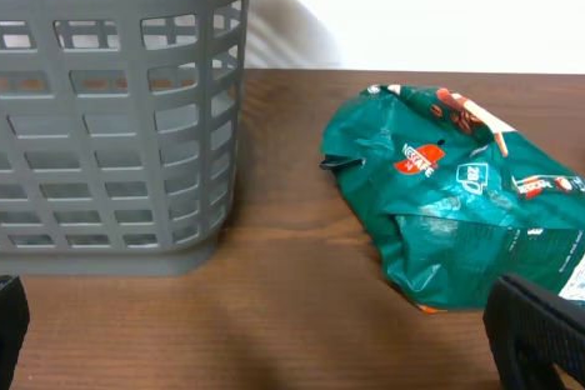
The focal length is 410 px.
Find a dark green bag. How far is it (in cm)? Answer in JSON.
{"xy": [474, 210], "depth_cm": 23.5}
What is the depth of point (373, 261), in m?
0.315
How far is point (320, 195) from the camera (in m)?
0.379
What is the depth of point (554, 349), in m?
0.072
